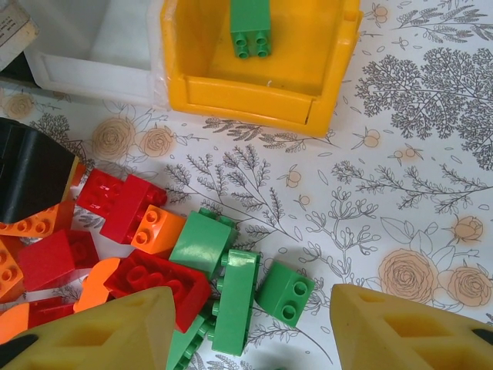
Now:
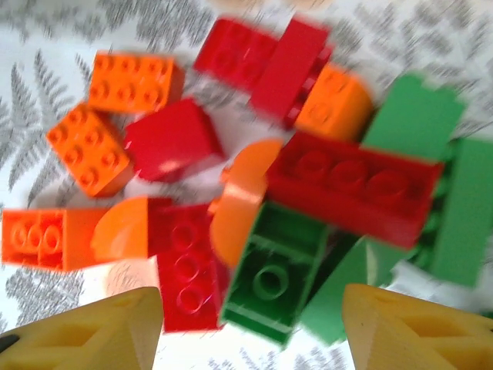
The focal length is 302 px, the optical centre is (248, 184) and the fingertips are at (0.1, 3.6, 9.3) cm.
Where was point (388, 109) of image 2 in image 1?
[184, 233]
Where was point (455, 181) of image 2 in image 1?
[225, 281]
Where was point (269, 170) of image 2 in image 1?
[107, 281]
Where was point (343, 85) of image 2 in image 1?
[159, 218]
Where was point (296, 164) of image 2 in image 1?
[127, 275]
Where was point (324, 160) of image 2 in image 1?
[144, 272]
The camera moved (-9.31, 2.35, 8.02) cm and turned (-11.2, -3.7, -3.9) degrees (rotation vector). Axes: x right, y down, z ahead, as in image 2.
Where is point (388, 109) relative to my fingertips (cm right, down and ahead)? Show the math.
Match in image 1: (184, 233)
Lens distortion: small
Without the rotation = (184, 233) rotated by (11.2, 3.7, 3.9) degrees = (204, 170)
Parallax in x = 204 − 388 = -184 px
Pixels from centre = 204 − 248 = -44 px
Depth = (focal length × move right − pixels from centre × move ahead) ÷ parallax = (302 × (-9.31) − (-44) × 8.02) ÷ (-184) = (-2811.62 − (-352.88)) ÷ (-184) = -2458.74 ÷ (-184) = 13.4 cm
Right of the camera = (x − centre x) × depth ÷ focal length = (388 − 248) × 13.4 ÷ 302 = 6.2 cm
Down from the camera = (y − centre y) × depth ÷ focal length = (109 − 184) × 13.4 ÷ 302 = -3.3 cm
From the fingertips = (right, down, depth) − fingertips = (6.2, -3.3, 13.4) − (0.1, 3.6, 9.3) = (6.1, -6.9, 4.1) cm
Between the fingers? no
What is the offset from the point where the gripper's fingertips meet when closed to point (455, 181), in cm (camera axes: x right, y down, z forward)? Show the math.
Match in image 1: (225, 281)
Lens distortion: small
Without the rotation = (225, 281) rotated by (11.2, 3.7, 3.9) degrees = (241, 218)
Parallax in x = 241 − 455 = -214 px
Pixels from centre = 241 − 248 = -7 px
Depth = (focal length × move right − pixels from centre × move ahead) ÷ parallax = (302 × (-9.31) − (-7) × 8.02) ÷ (-214) = (-2811.62 − (-56.14)) ÷ (-214) = -2755.48 ÷ (-214) = 12.9 cm
Right of the camera ≈ 9.0 cm
Down from the camera ≈ -0.1 cm
From the fingertips = (right, down, depth) − fingertips = (9.0, -0.1, 12.9) − (0.1, 3.6, 9.3) = (8.9, -3.7, 3.6) cm
Between the fingers? no
